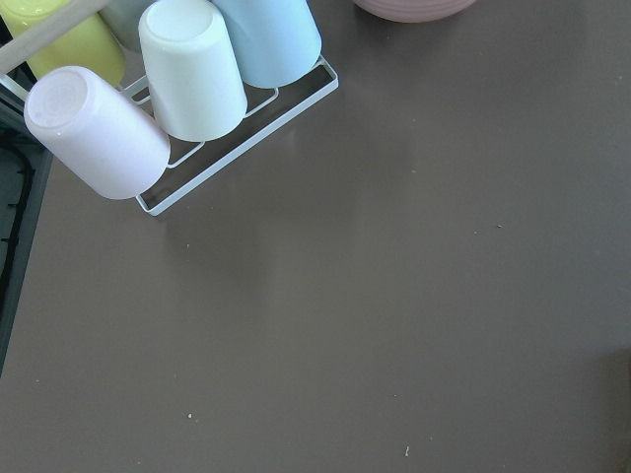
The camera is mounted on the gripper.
Who is nearer to the camera, the cup rack at pixel (252, 136) or the surface at (438, 360)? the surface at (438, 360)
What distance separates the surface at (78, 292) from the camera (m)? 0.460 m
